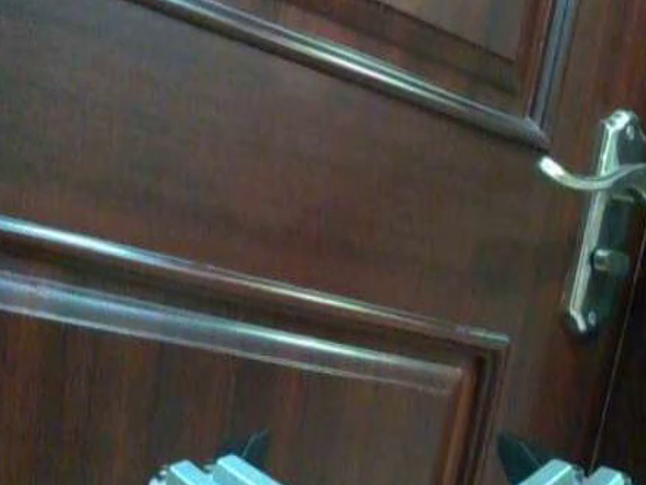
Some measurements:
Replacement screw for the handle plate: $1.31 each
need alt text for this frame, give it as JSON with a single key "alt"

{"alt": "Tilted close-up of a dark brown paneled wooden door with a metal lever handle, gripper tips visible at the bottom edge"}

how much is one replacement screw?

$1.31 each

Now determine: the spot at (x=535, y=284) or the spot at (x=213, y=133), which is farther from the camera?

the spot at (x=535, y=284)

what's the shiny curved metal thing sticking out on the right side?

It's a lever-style door handle.

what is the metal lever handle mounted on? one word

Door

